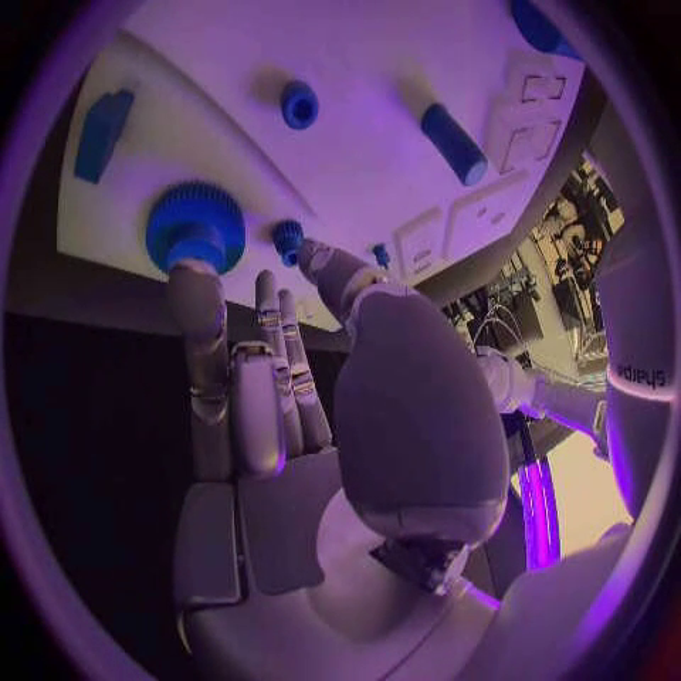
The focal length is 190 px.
<question>The board at x=369, y=186 is how far from the camera? [inches]</question>
<answer>4.3 inches from the camera.</answer>
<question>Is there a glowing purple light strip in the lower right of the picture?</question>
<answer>Yes, there is.</answer>
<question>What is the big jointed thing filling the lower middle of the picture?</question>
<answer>It is a robotic hand with its fingers reaching towards the board.</answer>
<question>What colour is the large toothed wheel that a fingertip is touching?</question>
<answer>The large toothed wheel is blue.</answer>
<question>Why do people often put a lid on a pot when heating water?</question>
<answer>A lid traps heat so the water boils faster.</answer>
<question>the depth at the gear at x=197, y=229? [inches]</question>
<answer>Depth: 3.0 inches.</answer>
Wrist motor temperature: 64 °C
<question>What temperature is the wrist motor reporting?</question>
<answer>The wrist motor is reporting 64 °C.</answer>
